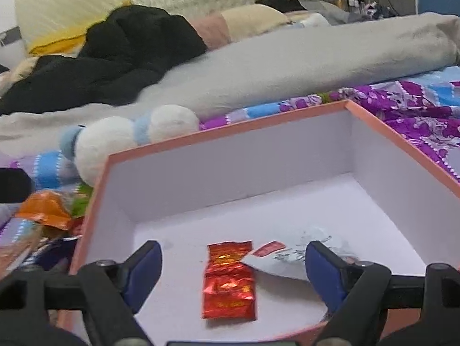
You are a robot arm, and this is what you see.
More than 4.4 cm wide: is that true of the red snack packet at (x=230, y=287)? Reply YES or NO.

YES.

